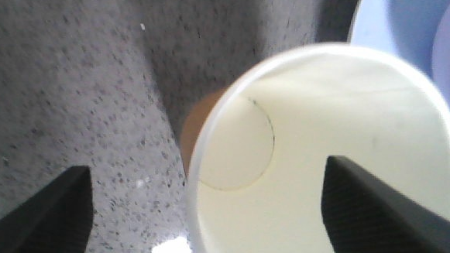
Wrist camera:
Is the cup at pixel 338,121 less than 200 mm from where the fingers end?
yes
